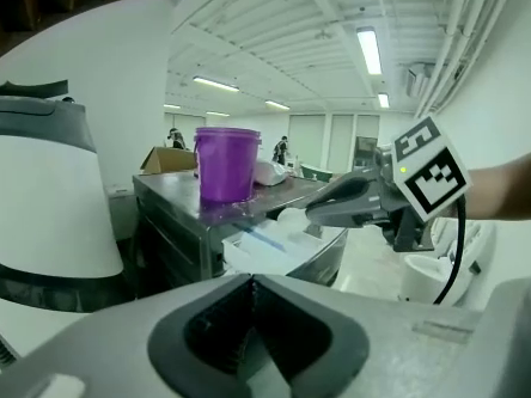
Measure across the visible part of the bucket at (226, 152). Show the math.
Real span ≈ 12.6 cm
Opposite edges: (199, 164), (254, 164)
Span in the image = 254 - 199 = 55 px
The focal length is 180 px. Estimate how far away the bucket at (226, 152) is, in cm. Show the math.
Depth = focal length * real span / span in the image = 180 * 12.6 / 55 = 41.2 cm
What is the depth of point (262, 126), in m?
5.27
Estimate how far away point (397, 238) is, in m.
0.17
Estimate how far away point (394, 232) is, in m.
0.18
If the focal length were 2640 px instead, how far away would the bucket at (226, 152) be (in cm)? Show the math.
Depth = focal length * real span / span in the image = 2640 * 12.6 / 55 = 604.8 cm
